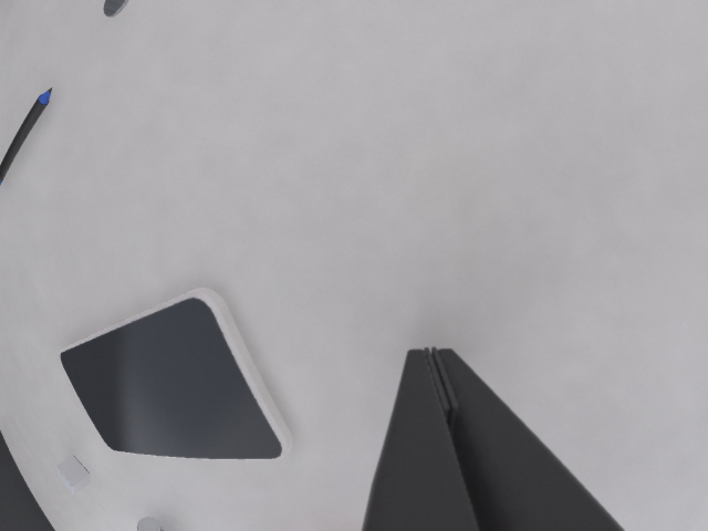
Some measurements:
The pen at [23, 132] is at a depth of 13.4 centimetres.
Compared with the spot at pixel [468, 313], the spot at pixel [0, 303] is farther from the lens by 10.2 centimetres.
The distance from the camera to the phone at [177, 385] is 12.9 centimetres.
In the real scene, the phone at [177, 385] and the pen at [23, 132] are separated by 18.9 centimetres, point to point.
